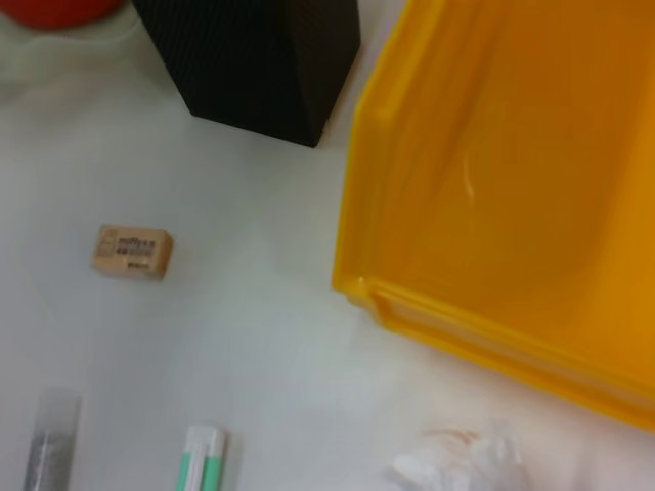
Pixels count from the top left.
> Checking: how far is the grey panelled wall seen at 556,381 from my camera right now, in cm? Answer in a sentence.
I can't find the grey panelled wall in this picture.
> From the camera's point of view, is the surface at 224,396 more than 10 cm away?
Yes.
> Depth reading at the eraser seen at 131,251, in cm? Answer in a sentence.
I'd say 28.3 cm.
